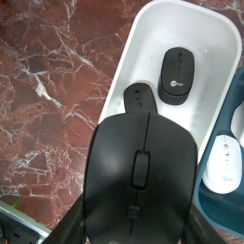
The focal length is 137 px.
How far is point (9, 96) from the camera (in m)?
0.30
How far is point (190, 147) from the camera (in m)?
0.07
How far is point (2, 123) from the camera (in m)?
0.30
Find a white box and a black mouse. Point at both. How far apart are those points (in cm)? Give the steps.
White box: pixel (183, 25), depth ~ 23.4 cm
Black mouse: pixel (140, 165), depth ~ 6.4 cm
Difference in the image plane ~ 19.1 cm
Depth difference = 23.4 - 6.4 = 17.0 cm
Distance = sqrt(difference in the image plane**2 + depth difference**2) = sqrt(19.1**2 + 17.0**2) = 25.6 cm
